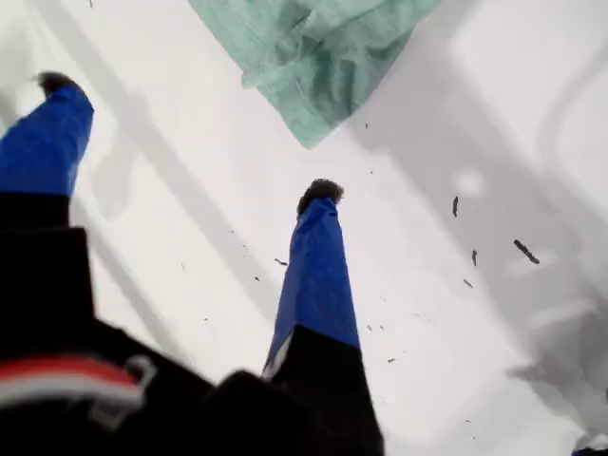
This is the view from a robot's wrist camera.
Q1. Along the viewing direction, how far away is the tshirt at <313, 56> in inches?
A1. 10.2 inches

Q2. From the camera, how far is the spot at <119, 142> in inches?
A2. 15.2 inches

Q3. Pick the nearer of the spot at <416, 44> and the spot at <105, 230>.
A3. the spot at <416, 44>

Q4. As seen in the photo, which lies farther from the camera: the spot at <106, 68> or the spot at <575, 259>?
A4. the spot at <106, 68>

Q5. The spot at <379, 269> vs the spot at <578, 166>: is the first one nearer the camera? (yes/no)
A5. no

